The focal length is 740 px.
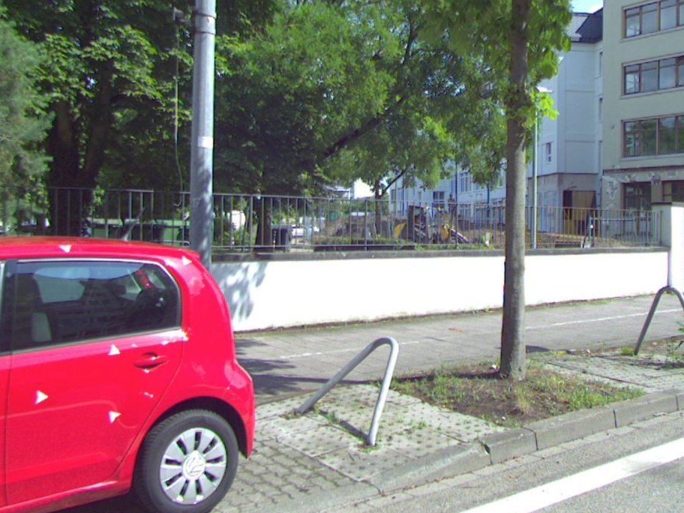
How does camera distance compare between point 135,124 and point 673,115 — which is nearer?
point 135,124

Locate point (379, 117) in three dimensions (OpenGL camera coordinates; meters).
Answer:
(1.00, 3.55, -19.51)

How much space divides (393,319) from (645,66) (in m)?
49.0

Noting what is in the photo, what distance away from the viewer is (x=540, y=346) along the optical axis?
9.02 meters

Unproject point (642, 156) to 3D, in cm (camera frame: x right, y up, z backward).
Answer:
(2028, 651, -4946)

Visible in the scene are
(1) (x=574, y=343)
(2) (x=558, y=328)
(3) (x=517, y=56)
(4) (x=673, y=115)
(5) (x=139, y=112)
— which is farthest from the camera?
(4) (x=673, y=115)

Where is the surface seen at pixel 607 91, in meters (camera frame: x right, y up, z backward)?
(18.70, 11.22, -51.50)

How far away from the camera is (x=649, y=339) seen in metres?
9.93

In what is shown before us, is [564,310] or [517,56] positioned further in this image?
[564,310]

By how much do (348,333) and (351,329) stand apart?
23cm

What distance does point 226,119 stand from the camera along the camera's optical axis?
63.0 feet

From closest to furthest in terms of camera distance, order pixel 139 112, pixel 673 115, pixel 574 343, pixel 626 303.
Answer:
pixel 574 343, pixel 626 303, pixel 139 112, pixel 673 115

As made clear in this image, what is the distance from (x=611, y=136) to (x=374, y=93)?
3832cm

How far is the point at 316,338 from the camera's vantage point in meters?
9.43

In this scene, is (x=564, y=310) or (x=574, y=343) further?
(x=564, y=310)

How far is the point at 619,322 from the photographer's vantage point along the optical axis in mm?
11283

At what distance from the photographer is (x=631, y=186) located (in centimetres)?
5040

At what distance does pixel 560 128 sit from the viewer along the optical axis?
2482 inches

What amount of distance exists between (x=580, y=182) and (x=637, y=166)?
13.8m

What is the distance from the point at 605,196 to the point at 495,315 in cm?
4354

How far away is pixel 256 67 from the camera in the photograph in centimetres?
1655

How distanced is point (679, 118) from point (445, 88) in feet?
99.8

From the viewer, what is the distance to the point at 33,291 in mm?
3805
